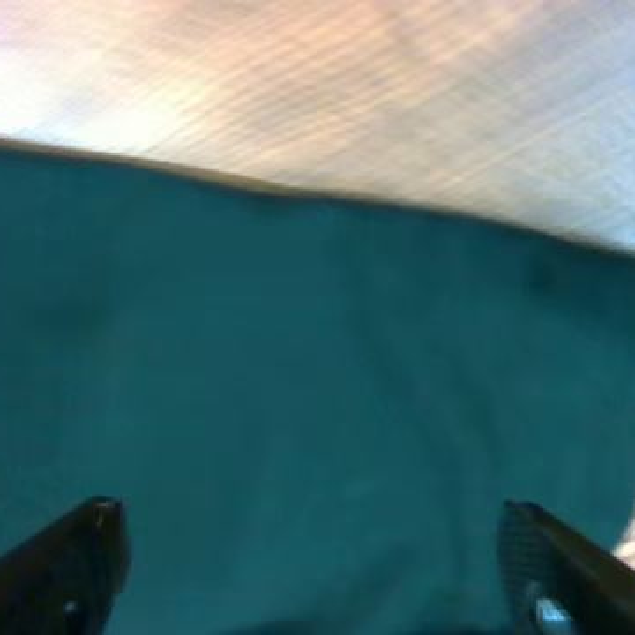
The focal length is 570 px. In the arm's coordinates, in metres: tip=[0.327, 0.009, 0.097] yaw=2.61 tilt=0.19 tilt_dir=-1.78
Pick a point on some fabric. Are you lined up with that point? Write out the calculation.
Fabric: pixel (210, 353)
Spot straight below the gripper: (333, 340)
Offset right in the image ≈ -0.044 m
Offset up in the image ≈ -0.006 m
Image right, in the arm's axes = (cos(yaw), sin(yaw)) = (cos(2.61), sin(2.61)) = (-0.862, 0.507)
Image up, in the arm's axes = (-sin(yaw), cos(yaw)) = (-0.507, -0.862)
Move = offset right * image right + offset up * image up = -0.044 * (-0.862, 0.507) + (-0.006) * (-0.507, -0.862) = (0.041, -0.017) m
New position = tip + move = (0.327, 0.009) + (0.041, -0.017) = (0.368, -0.008) m
Distance to move = sqrt(0.041^2 + (-0.017)^2) = 0.044 m
Lined up (within 0.02 m)? 0.044 >= 0.02, so no
